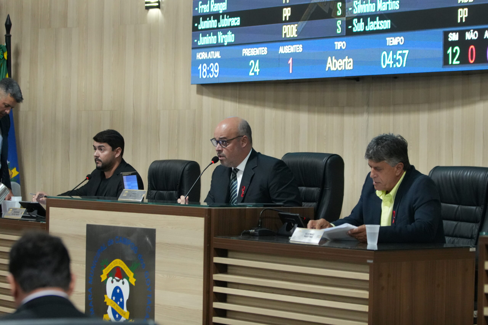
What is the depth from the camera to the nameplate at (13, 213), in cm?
851.8
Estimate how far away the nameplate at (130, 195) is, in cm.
760.6
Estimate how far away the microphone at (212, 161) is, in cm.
735.9
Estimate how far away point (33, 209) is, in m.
8.681
